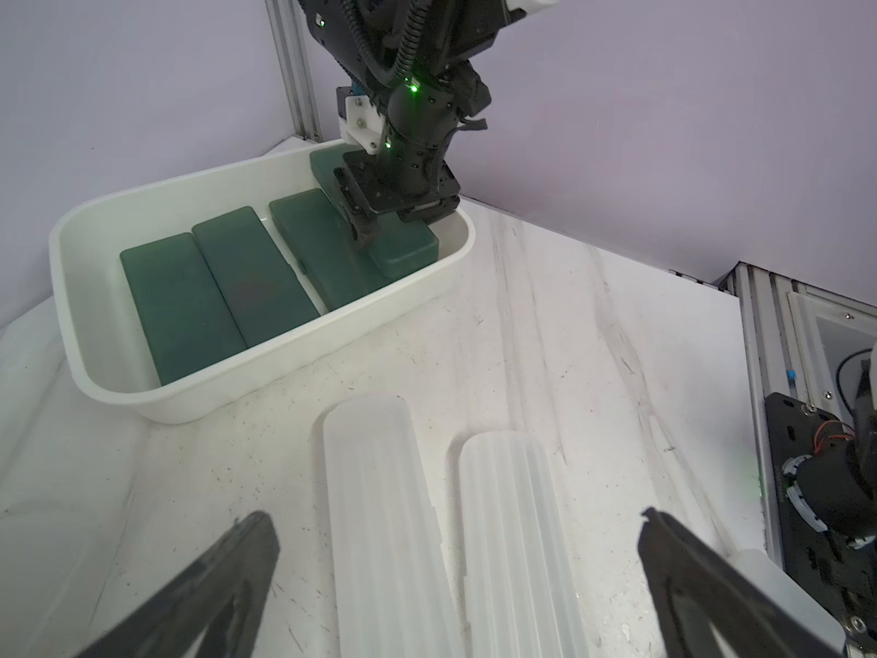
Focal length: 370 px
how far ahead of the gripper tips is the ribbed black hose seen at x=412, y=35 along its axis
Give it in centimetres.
About 22.6 centimetres.
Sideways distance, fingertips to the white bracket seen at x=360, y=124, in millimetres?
Left by 104 millimetres.
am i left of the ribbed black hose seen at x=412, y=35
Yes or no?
No.
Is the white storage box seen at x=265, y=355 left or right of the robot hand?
Left.
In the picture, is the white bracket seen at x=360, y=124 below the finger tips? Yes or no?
No.
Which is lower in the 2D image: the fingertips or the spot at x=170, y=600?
The spot at x=170, y=600.
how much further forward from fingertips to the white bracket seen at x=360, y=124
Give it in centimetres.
About 35.1 centimetres.
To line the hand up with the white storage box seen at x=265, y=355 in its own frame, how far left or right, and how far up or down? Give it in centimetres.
Left by 16.0 centimetres, down by 6.7 centimetres.
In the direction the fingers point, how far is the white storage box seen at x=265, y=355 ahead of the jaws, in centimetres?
About 19.2 centimetres.
